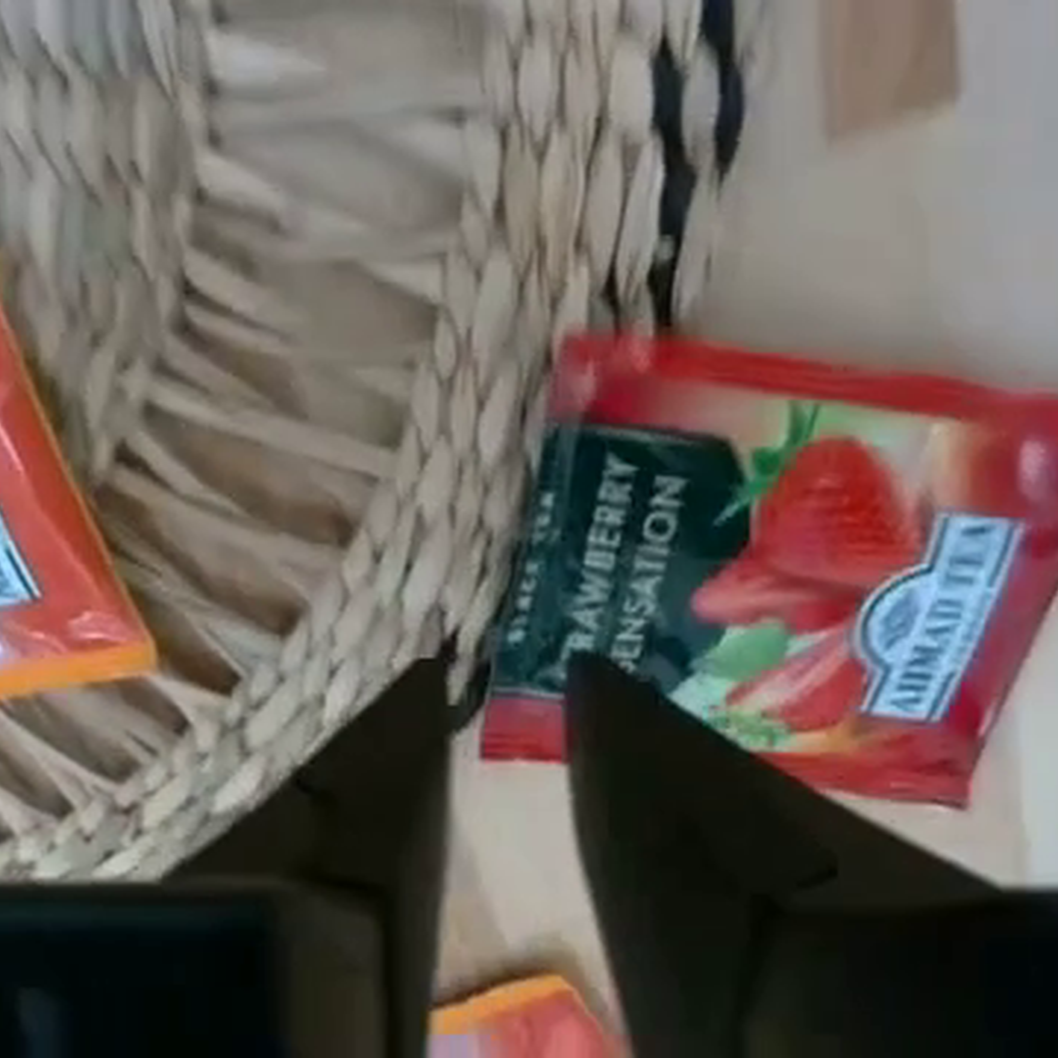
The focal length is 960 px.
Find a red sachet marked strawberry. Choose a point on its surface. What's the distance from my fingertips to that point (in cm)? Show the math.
Where the fingertips would meet: pixel (514, 704), depth ≈ 11.0 cm
Red sachet marked strawberry: pixel (745, 598), depth ≈ 13.2 cm
Forward = object depth - fingertip depth = 13.2 - 11.0 = 2.2 cm
Right of the fingertips ≈ 3.4 cm
Down from the fingertips ≈ -1.1 cm
Total distance = √(forward² + right² + down²) = √(2.2² + 3.4² + (-1.1)²) = 4.2 cm
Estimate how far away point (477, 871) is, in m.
0.16
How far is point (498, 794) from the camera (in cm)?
15.5
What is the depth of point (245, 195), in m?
0.12
